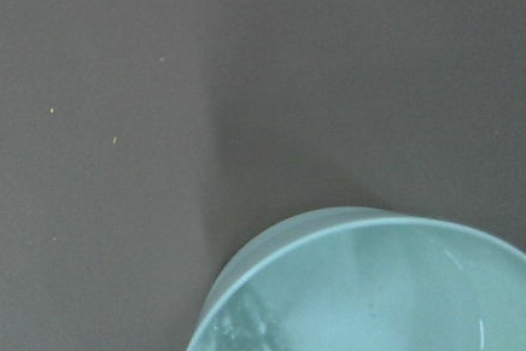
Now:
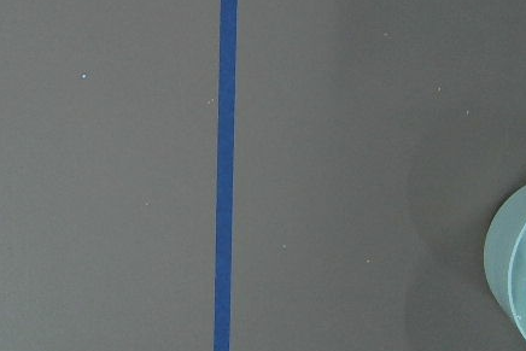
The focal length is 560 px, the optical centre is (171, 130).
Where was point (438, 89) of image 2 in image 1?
[57, 110]
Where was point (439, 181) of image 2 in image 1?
[108, 263]
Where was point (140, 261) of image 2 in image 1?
out of view
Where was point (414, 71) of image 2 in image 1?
[4, 89]
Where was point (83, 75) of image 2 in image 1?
out of view
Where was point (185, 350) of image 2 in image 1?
out of view
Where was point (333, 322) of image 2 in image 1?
out of view
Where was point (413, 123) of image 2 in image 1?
[31, 178]
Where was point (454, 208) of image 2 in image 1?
[146, 300]
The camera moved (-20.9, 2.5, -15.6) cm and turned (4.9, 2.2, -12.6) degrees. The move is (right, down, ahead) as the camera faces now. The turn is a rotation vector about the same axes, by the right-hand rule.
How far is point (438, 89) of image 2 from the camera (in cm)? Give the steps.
Same point in image 1: (57, 110)
Lens distortion: small
Corrected for the turn = (57, 110) rotated by (-4.9, -2.2, 12.6) degrees = (37, 131)
Shift in x = 37 − 438 = -401 px
Pixels from centre = 37 − 171 = -134 px
Depth = (focal length × move right − pixels from centre × move ahead) ÷ shift = (560 × (-20.9) − (-134) × (-15.6)) ÷ (-401) = (-11704 − 2090.4) ÷ (-401) = -13794.4 ÷ (-401) = 34.4 cm
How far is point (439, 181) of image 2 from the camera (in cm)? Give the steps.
Same point in image 1: (108, 263)
Lens distortion: small
Corrected for the turn = (108, 263) rotated by (-4.9, -2.2, 12.6) degrees = (51, 295)
Shift in x = 51 − 439 = -388 px
Pixels from centre = 51 − 171 = -120 px
Depth = (focal length × move right − pixels from centre × move ahead) ÷ shift = (560 × (-20.9) − (-120) × (-15.6)) ÷ (-388) = (-11704 − 1872) ÷ (-388) = -13576 ÷ (-388) = 35.0 cm
